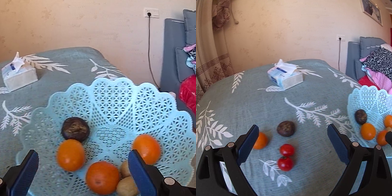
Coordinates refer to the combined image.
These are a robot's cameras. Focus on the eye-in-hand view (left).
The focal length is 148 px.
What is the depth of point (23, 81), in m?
0.387
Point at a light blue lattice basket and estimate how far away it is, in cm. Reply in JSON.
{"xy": [143, 91], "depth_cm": 21.8}
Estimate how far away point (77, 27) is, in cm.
104.1
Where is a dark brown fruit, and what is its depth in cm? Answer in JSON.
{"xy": [75, 126], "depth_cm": 21.1}
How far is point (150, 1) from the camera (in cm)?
95.5
